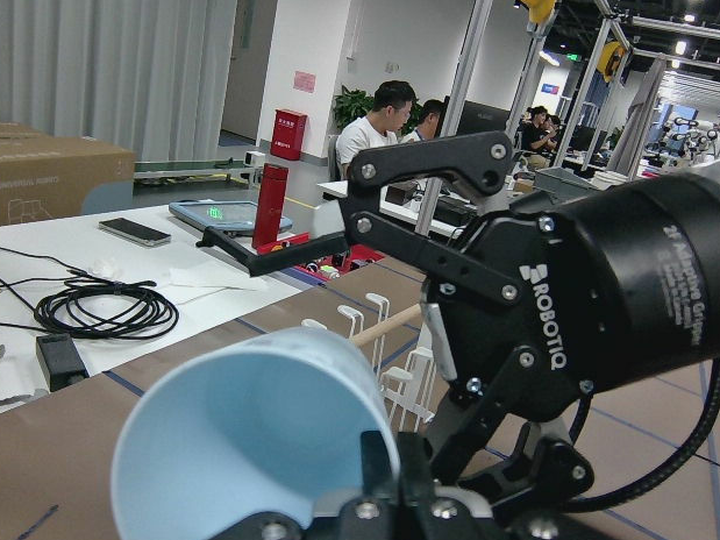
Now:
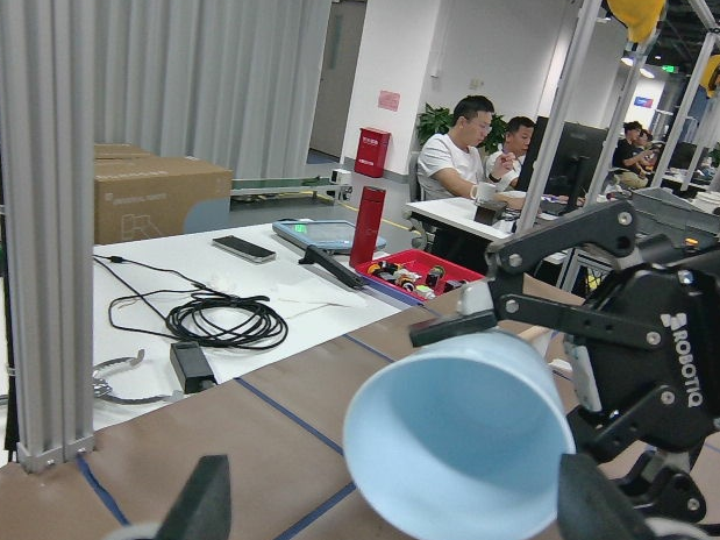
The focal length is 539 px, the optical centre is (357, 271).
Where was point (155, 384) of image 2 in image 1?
[16, 383]
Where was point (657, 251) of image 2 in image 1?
moved
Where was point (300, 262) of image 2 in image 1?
[198, 245]
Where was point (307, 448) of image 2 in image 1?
hidden
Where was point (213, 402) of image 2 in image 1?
[74, 399]
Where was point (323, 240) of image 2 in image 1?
[225, 221]
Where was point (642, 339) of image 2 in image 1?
moved
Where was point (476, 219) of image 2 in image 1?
[388, 200]
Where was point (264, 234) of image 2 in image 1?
[160, 216]
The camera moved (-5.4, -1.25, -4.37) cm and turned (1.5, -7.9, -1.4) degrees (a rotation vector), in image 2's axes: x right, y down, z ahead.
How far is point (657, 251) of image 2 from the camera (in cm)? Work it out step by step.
Match in image 1: it moved, so can't triangulate
Depth ≈ 25.2 cm
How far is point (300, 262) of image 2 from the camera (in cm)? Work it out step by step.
Match in image 1: (198, 245)
Lens distortion: small
Without the rotation = (198, 245) rotated by (-1.5, 7.9, 1.4) degrees = (277, 257)
Shift in x = 277 - 300 = -23 px
Pixels from centre = 277 - 357 = -80 px
Depth = (focal length · move right - pixels from centre · move ahead) / shift = (539 · (-5.4) - (-80) · (-4.37)) / (-23) = (-2910.6 - 349.6) / (-23) = -3260.2 / (-23) = 141.7 cm
